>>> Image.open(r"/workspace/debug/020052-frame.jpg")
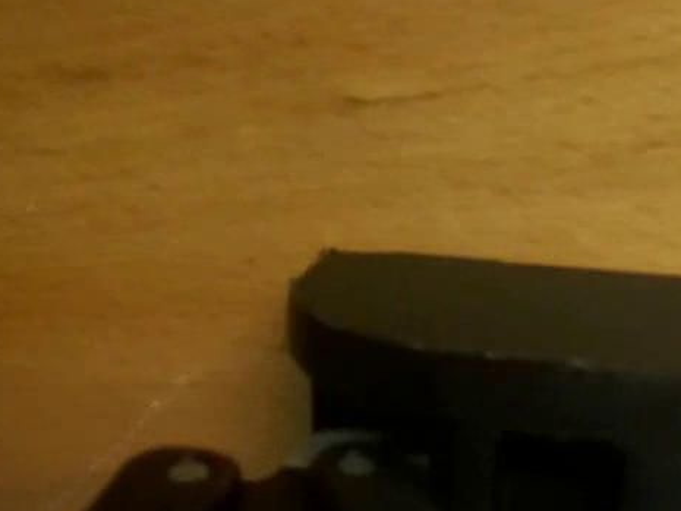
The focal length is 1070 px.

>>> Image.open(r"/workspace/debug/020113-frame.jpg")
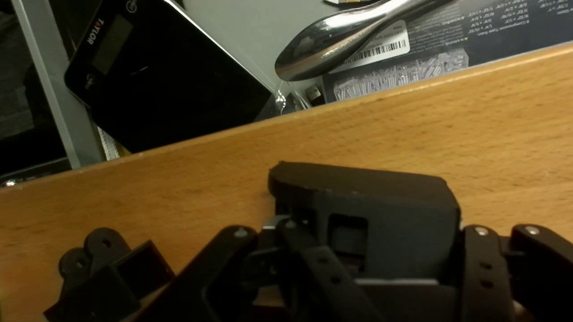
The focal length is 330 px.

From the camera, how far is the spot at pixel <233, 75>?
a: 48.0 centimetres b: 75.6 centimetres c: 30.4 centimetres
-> c
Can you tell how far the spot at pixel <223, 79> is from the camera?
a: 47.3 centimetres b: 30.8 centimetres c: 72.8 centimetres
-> b
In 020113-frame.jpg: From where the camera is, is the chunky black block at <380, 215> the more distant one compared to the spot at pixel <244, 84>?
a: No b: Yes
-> a
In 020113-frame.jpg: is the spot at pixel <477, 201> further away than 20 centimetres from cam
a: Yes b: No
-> b
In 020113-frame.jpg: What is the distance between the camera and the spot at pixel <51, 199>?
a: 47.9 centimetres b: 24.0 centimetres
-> b
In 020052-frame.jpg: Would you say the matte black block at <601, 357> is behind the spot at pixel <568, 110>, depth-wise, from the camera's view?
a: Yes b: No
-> b
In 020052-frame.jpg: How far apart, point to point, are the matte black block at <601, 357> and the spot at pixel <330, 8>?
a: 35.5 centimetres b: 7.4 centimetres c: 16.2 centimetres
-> b
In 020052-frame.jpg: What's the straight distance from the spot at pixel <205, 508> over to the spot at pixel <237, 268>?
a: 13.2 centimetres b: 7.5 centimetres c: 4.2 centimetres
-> b
